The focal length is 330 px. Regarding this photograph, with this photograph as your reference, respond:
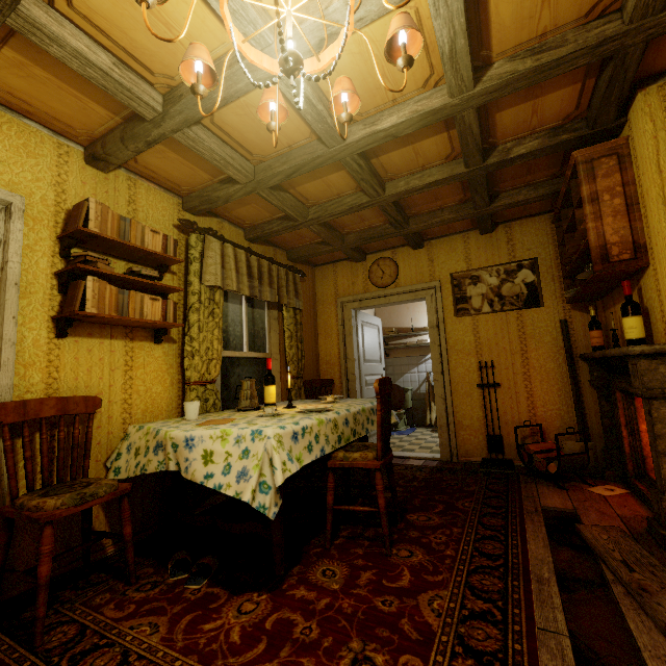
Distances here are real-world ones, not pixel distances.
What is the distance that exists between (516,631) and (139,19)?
10.9 ft

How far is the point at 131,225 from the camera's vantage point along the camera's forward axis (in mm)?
2461

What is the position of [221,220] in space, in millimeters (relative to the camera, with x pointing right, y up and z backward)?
(-1220, 1232, -3633)

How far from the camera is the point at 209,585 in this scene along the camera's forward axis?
189 centimetres

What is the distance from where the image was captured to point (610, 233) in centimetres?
236

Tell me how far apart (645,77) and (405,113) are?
1.54 m

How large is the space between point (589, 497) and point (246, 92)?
397 centimetres

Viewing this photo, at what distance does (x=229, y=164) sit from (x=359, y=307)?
110 inches

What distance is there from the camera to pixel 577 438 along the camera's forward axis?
361 cm

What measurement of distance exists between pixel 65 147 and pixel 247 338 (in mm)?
2212

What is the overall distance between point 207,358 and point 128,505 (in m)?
1.35

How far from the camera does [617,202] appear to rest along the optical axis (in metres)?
2.35

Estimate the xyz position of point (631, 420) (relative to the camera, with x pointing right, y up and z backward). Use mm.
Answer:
(2707, -798, -3023)

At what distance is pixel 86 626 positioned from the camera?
5.29 feet

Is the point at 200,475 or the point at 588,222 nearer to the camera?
the point at 200,475

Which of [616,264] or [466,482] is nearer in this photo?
[616,264]

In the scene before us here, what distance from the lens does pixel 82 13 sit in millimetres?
1586

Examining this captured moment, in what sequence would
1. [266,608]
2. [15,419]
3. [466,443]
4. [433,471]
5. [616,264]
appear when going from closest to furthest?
1. [266,608]
2. [15,419]
3. [616,264]
4. [433,471]
5. [466,443]

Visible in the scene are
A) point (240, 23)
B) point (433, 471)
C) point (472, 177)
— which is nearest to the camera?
point (240, 23)

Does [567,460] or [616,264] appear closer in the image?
[616,264]

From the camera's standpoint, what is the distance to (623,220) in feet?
7.64

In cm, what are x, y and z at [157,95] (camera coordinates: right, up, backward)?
(-107, 145, -203)

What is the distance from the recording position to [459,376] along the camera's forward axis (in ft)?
13.8
